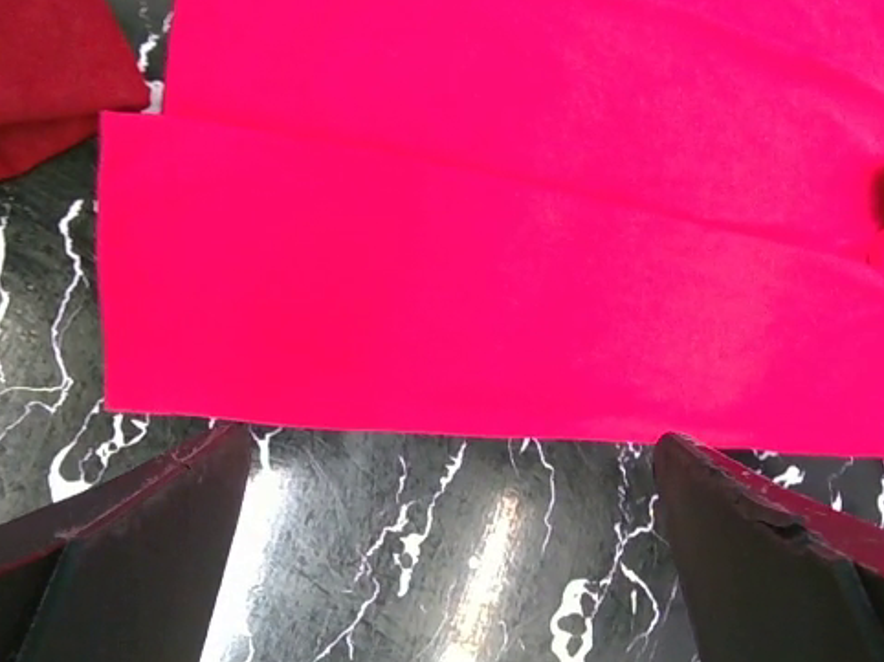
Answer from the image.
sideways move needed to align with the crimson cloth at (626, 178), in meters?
0.079 to the right
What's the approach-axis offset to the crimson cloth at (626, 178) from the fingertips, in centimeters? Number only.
20.3
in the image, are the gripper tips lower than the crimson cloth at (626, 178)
yes
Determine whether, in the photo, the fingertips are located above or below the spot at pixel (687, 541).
above
